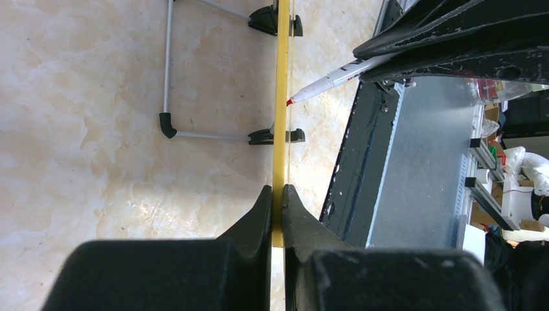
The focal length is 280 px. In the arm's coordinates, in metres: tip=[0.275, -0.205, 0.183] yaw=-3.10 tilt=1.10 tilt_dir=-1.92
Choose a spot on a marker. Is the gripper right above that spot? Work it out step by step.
Marker: pixel (359, 66)
Going straight down, the gripper lands at: (180, 187)
Offset right in the image ≈ 0.052 m
Offset up in the image ≈ 0.078 m
Image right, in the arm's axes = (cos(yaw), sin(yaw)) = (cos(-3.10), sin(-3.10)) = (-0.999, -0.042)
Image up, in the arm's axes = (-sin(yaw), cos(yaw)) = (0.042, -0.999)
Move = offset right * image right + offset up * image up = 0.052 * (-0.999, -0.042) + 0.078 * (0.042, -0.999) = (-0.049, -0.080) m
Target = tip + move = (0.275, -0.205) + (-0.049, -0.080) = (0.226, -0.285) m
Distance to move = sqrt((-0.049)^2 + (-0.080)^2) = 0.094 m
Lined up (within 0.02 m)? 0.094 >= 0.02, so no
